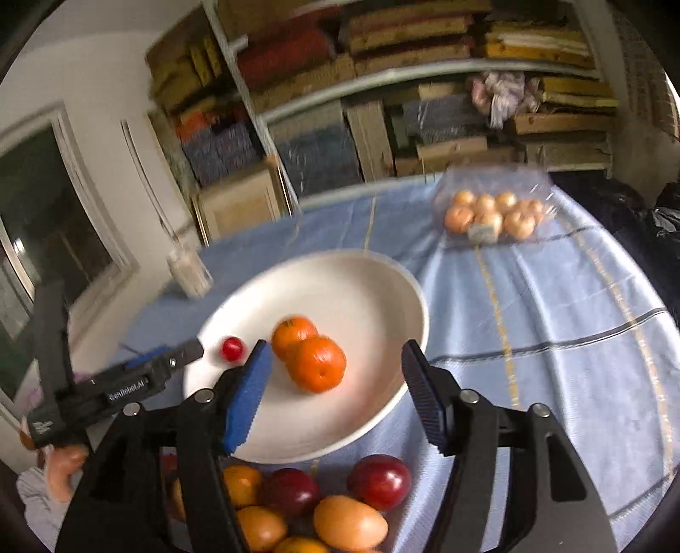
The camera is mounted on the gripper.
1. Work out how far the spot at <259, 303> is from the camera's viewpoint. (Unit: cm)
33.3
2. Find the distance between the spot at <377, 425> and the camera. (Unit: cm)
17.8
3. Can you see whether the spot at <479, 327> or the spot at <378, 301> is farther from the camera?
spot at <378, 301>
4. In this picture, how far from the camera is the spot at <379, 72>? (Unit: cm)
87.0
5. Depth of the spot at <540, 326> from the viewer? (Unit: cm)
18.3
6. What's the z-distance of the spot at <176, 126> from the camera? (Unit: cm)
125.9
